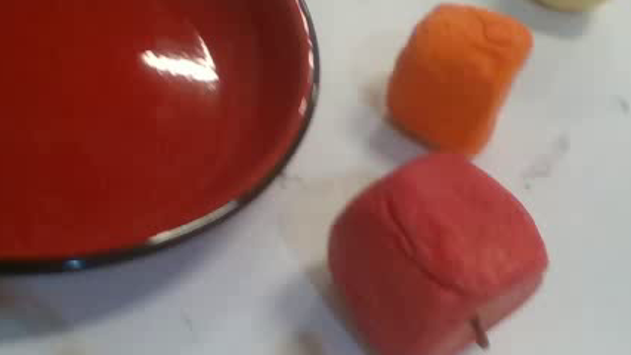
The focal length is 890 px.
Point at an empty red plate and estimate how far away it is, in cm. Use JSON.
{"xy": [49, 71], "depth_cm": 36.7}
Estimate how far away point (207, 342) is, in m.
0.318
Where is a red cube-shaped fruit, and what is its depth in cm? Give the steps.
Location: (439, 259)
Endpoints: (381, 178), (485, 341)
Size in the image = sqrt((485 - 381)**2 + (341 - 178)**2) = 193 px
Physical size ~ 6.9 cm
Distance = focal length * physical size / size in the image = 890 * 6.9 / 193 = 31.8 cm
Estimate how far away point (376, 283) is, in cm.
31.0
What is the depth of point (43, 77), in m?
0.365
